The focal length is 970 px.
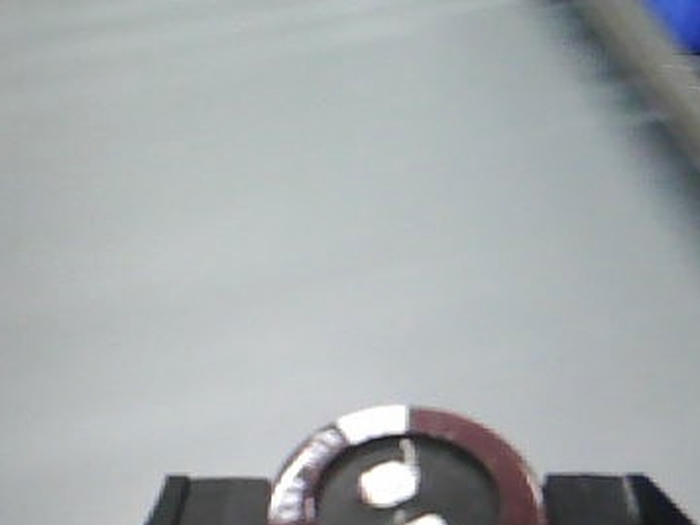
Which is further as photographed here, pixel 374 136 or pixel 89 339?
pixel 374 136

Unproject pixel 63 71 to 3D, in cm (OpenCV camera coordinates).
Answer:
(-60.1, -40.2, 211.2)

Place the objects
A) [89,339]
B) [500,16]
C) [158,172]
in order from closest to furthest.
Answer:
[89,339]
[158,172]
[500,16]

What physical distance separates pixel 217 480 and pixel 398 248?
1.539m

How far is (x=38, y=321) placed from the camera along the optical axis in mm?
1619

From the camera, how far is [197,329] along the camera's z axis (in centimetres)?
157.2

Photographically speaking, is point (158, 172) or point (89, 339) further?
point (158, 172)

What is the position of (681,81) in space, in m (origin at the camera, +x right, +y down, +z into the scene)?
(0.471, -0.258, 1.374)

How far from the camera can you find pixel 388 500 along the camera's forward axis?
11.0 cm

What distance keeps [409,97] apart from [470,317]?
1.942ft

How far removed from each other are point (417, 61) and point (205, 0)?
1.819 ft

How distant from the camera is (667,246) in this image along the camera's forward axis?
1600 millimetres

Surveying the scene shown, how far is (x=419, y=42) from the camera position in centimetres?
207.6

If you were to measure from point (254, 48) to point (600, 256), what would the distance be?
36.27 inches

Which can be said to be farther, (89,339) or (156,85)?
(156,85)

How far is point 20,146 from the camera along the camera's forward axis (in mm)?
1947

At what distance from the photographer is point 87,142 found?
6.359ft

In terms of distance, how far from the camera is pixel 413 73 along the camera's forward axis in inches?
78.76

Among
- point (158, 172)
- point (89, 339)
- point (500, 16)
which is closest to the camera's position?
point (89, 339)

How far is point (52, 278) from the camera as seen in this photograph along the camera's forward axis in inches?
66.34

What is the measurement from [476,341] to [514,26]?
2.864 ft

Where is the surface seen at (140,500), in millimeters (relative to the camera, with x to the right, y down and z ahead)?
(-288, 330, 1365)

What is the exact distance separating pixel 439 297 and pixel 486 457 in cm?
146.4
